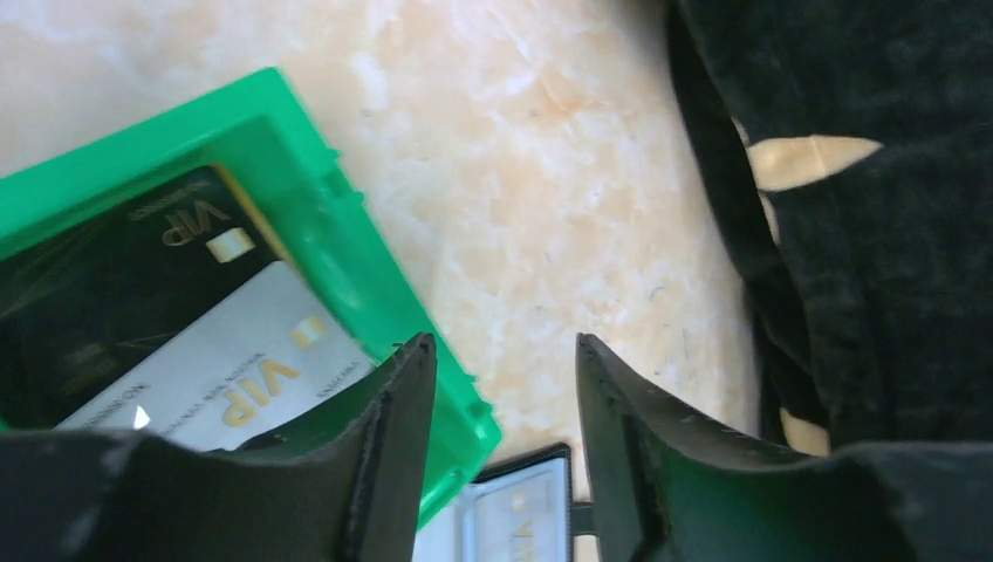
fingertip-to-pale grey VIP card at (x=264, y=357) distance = 0.089 m
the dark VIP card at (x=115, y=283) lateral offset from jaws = left: 0.120 m
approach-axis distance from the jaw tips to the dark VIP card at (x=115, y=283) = 0.017 m
